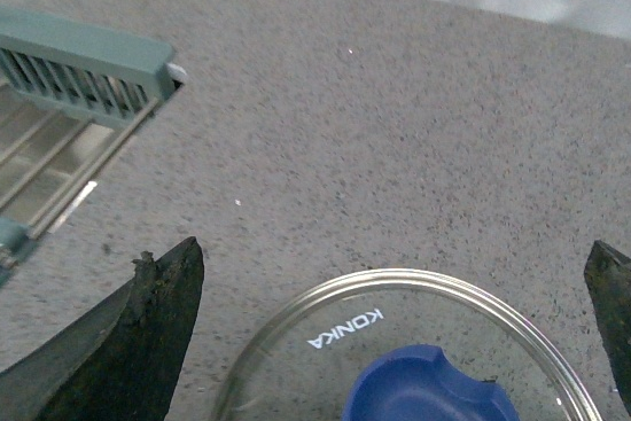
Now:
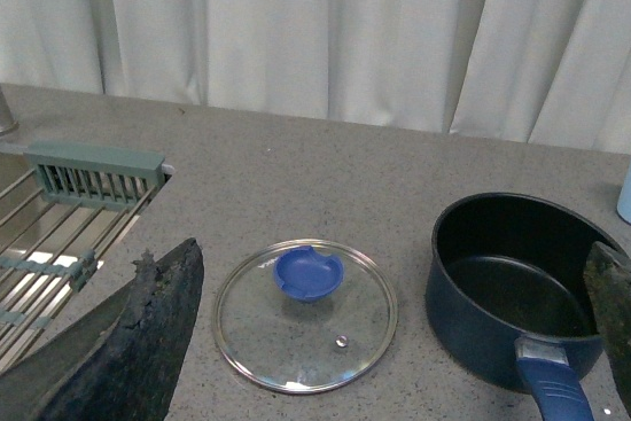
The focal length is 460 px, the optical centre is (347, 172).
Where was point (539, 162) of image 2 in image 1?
out of view
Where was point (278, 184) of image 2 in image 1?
[362, 123]
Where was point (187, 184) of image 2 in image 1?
[203, 107]
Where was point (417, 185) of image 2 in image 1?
[624, 152]
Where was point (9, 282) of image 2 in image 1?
out of view
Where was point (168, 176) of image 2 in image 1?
[177, 84]
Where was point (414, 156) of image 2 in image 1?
[611, 89]
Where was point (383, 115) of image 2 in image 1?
[554, 3]
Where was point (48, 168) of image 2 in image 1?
[3, 51]
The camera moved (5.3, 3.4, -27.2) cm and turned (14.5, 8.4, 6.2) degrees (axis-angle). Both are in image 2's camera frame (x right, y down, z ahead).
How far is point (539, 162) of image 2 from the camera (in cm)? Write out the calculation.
Match in image 1: out of view, so can't triangulate
Estimated depth ≈ 67.2 cm
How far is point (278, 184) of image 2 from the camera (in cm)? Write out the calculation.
Match in image 1: (362, 123)
Lens distortion: small
With the camera's turn undone = (362, 123) rotated by (-14.5, -8.4, -6.2) degrees = (295, 242)
Parallax in y = 242 − 184 = 58 px
Pixels from centre = 242 − 172 = 70 px
Depth = (focal length × move down − pixels from centre × move ahead) ÷ parallax = (460 × 3.4 − 70 × (-27.2)) ÷ 58 = (1564 − (-1904)) ÷ 58 = 3468 ÷ 58 = 59.8 cm
